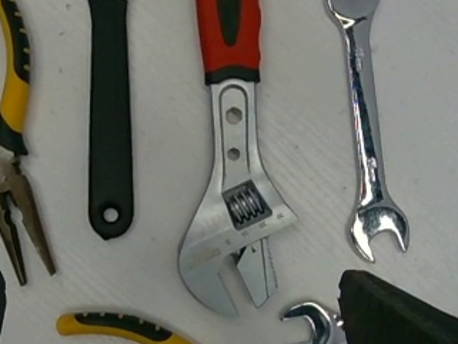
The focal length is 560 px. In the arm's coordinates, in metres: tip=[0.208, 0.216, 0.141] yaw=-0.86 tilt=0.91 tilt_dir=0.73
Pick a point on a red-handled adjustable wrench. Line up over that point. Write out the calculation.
Red-handled adjustable wrench: at (241, 210)
Going straight down, the gripper lands at: (180, 259)
Gap right in the picture: about 0.032 m
Gap up in the picture: about 0.024 m
Picture right, in the arm's axes = (cos(yaw), sin(yaw)) = (cos(-0.86), sin(-0.86)) = (0.652, -0.758)
Picture up, in the arm's axes = (-sin(yaw), cos(yaw)) = (0.758, 0.652)
Move = gap right * picture right + gap up * picture up = 0.032 * (0.652, -0.758) + 0.024 * (0.758, 0.652) = (0.039, -0.009) m
New position = tip + move = (0.208, 0.216) + (0.039, -0.009) = (0.247, 0.207) m
Distance to move = sqrt(0.039^2 + (-0.009)^2) = 0.040 m
Lined up before the move (within 0.02 m)? 0.040 >= 0.02, so no
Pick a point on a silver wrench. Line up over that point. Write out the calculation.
Silver wrench: at (377, 214)
Going straight down, the gripper lands at: (180, 259)
Gap right in the picture: about 0.105 m
Gap up in the picture: about 0.022 m
Picture right, in the arm's axes = (cos(yaw), sin(yaw)) = (cos(-0.86), sin(-0.86)) = (0.652, -0.758)
Picture up, in the arm's axes = (-sin(yaw), cos(yaw)) = (0.758, 0.652)
Move = gap right * picture right + gap up * picture up = 0.105 * (0.652, -0.758) + 0.022 * (0.758, 0.652) = (0.085, -0.065) m
New position = tip + move = (0.208, 0.216) + (0.085, -0.065) = (0.293, 0.151) m
Distance to move = sqrt(0.085^2 + (-0.065)^2) = 0.107 m
Lined up before the move (within 0.02 m)? 0.107 >= 0.02, so no
